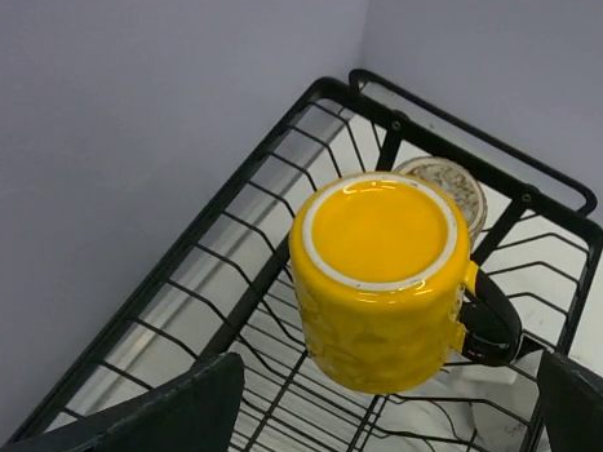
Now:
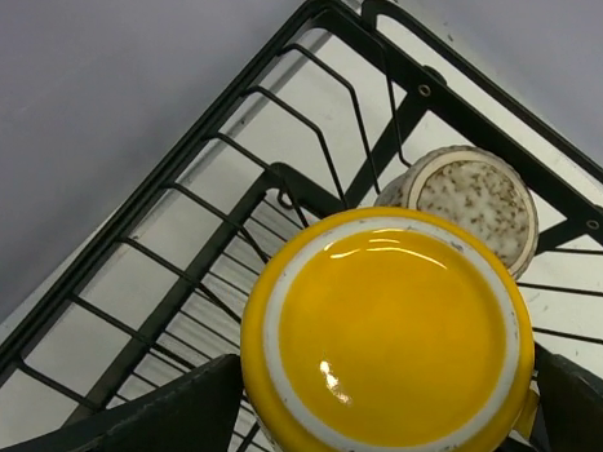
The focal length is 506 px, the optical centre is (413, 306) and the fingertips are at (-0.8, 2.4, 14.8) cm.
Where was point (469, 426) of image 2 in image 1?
[429, 270]
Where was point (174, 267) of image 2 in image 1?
[220, 313]
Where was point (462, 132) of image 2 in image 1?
[427, 150]
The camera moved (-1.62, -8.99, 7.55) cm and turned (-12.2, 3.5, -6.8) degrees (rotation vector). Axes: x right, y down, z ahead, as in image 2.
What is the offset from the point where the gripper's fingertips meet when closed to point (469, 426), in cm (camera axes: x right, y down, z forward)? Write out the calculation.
Same point in image 1: (429, 270)
Lens distortion: small
With the camera's turn undone = (429, 270) rotated by (12.2, -3.5, 6.8) degrees = (409, 159)
Shift in y = 159 - 426 = -267 px
Pixels from centre = 159 - 306 = -147 px
Depth = (focal length · move down - pixels from centre · move ahead) / shift = (506 · (-8.99) - (-147) · 7.55) / (-267) = (-4548.94 - (-1109.85)) / (-267) = -3439.09 / (-267) = 12.9 cm
Right of the camera = (x - centre x) · depth / focal length = (469 - 413) · 12.9 / 506 = 1.4 cm
Down from the camera = (y - centre y) · depth / focal length = (426 - 306) · 12.9 / 506 = 3.1 cm
From the fingertips = (right, down, depth) - fingertips = (1.4, 3.1, 12.9) - (-0.8, 2.4, 14.8) = (2.2, 0.7, -1.9) cm
If I closed now, would that point be between the fingertips? maybe
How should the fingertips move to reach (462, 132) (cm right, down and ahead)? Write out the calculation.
Same point in image 1: (427, 150)
Lens distortion: small
With the camera's turn undone = (427, 150) rotated by (12.2, -3.5, 6.8) degrees = (423, 23)
Shift in y = 23 - 132 = -109 px
Pixels from centre = 23 - 306 = -283 px
Depth = (focal length · move down - pixels from centre · move ahead) / shift = (506 · (-8.99) - (-283) · 7.55) / (-109) = (-4548.94 - (-2136.65)) / (-109) = -2412.29 / (-109) = 22.1 cm
Right of the camera = (x - centre x) · depth / focal length = (462 - 413) · 22.1 / 506 = 2.1 cm
Down from the camera = (y - centre y) · depth / focal length = (132 - 306) · 22.1 / 506 = -7.6 cm
From the fingertips = (right, down, depth) - fingertips = (2.1, -7.6, 22.1) - (-0.8, 2.4, 14.8) = (2.9, -10.0, 7.3) cm
If I closed now, would that point be between the fingertips? no
